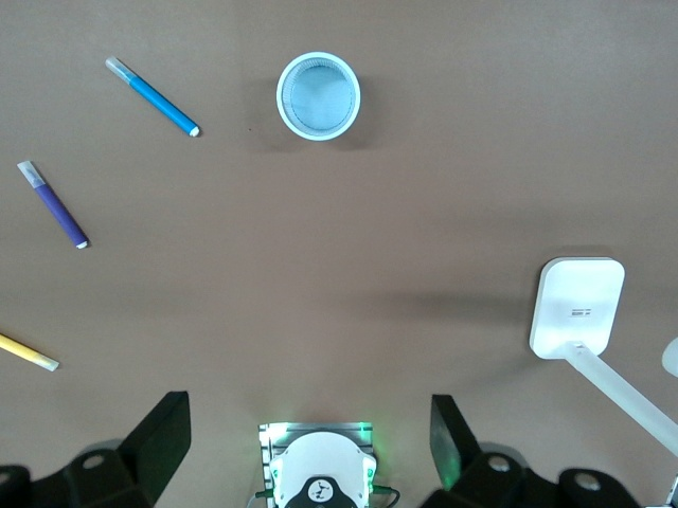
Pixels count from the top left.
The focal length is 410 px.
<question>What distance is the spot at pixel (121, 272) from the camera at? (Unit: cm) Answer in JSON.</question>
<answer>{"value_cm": 61.0}</answer>
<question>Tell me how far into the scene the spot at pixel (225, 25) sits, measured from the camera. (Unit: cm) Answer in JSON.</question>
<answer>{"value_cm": 50.0}</answer>
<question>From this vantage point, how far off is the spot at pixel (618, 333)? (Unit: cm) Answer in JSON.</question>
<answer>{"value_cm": 65.0}</answer>
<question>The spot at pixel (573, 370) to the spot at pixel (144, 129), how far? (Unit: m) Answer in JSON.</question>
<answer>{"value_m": 0.751}</answer>
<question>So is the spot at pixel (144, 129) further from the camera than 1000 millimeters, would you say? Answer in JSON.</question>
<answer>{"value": false}</answer>
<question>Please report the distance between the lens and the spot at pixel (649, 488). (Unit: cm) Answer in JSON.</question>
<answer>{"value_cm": 76.4}</answer>
